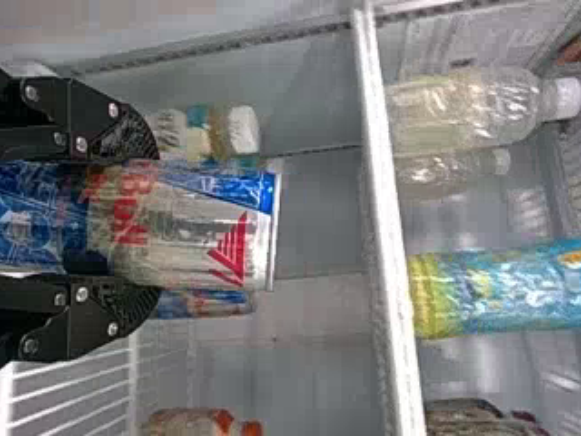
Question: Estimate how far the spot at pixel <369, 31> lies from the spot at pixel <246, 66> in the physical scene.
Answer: 13.7 cm

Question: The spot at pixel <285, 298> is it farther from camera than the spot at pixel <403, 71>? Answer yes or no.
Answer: Yes

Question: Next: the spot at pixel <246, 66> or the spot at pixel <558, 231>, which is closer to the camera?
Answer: The spot at pixel <246, 66>

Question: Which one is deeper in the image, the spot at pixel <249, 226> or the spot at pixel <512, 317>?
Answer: The spot at pixel <512, 317>

